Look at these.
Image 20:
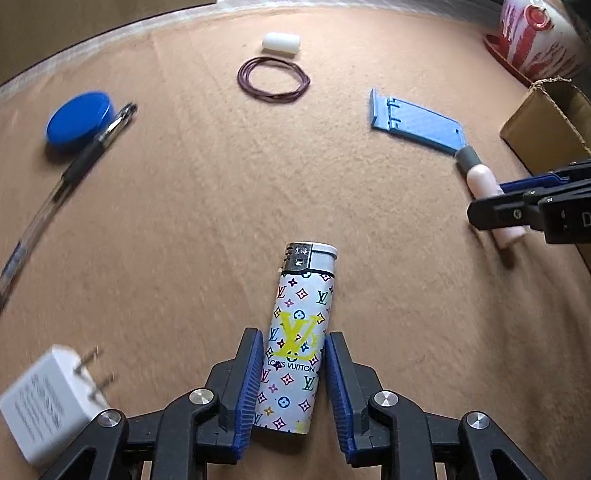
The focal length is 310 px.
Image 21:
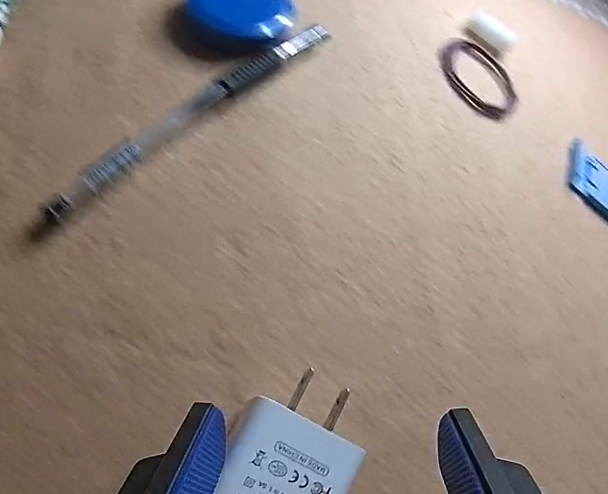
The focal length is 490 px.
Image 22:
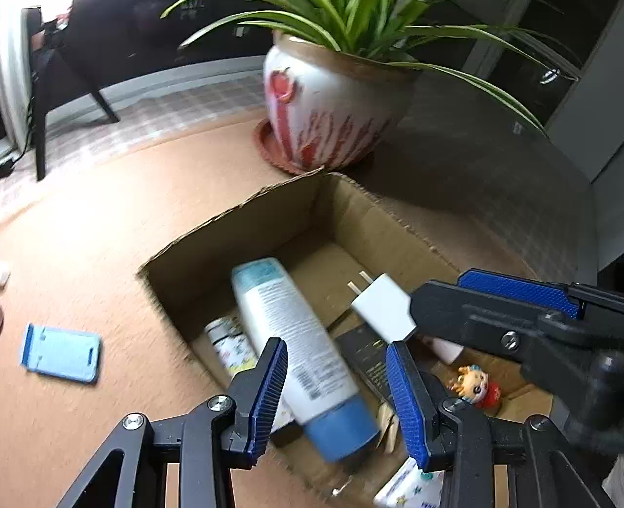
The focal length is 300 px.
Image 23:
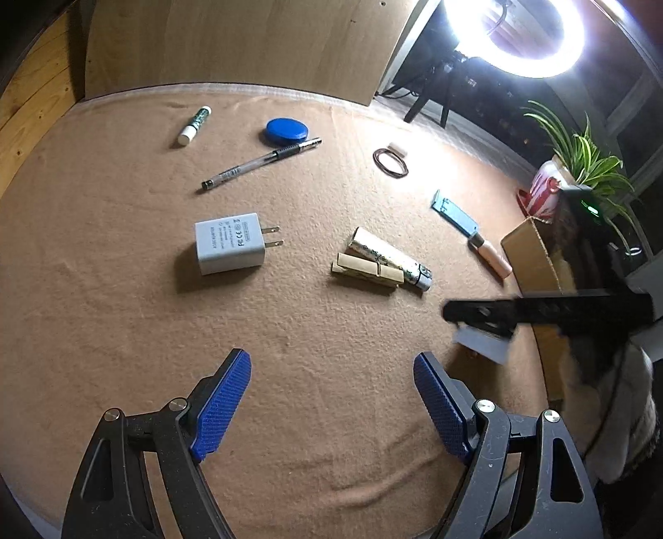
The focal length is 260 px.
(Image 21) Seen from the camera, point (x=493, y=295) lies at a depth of 19.4 cm.
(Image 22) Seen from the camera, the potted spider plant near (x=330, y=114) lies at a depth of 24.5 cm.
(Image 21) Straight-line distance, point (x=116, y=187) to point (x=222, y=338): 6.3 cm.
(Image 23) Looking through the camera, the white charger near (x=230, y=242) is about 15.7 cm away.
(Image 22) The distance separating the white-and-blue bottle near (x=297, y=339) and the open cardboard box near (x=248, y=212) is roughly 9.0 cm.
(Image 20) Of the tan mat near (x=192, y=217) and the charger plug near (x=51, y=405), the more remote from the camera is the tan mat.
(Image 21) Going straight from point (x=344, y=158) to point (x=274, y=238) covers 4.9 cm.
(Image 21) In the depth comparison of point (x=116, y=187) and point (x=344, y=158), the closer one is point (x=116, y=187).
